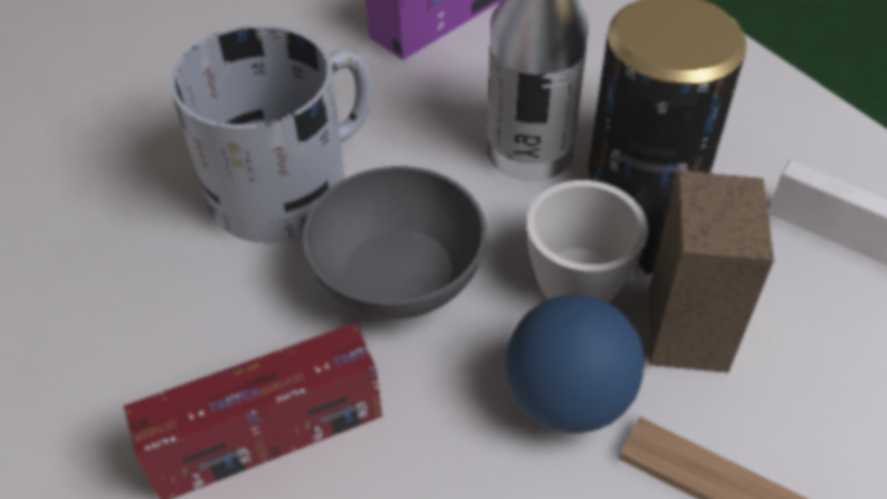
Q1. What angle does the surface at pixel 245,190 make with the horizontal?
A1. 89 deg

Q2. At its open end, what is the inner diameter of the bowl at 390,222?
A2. 0.09 metres

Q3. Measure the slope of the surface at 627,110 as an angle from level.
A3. 90 deg

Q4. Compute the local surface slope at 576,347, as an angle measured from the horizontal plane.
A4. 21 deg

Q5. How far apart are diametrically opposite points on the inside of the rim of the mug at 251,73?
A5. 0.08 metres

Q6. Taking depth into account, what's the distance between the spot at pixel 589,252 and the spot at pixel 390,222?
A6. 0.12 metres

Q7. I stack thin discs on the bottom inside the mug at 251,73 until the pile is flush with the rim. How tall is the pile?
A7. 0.09 metres

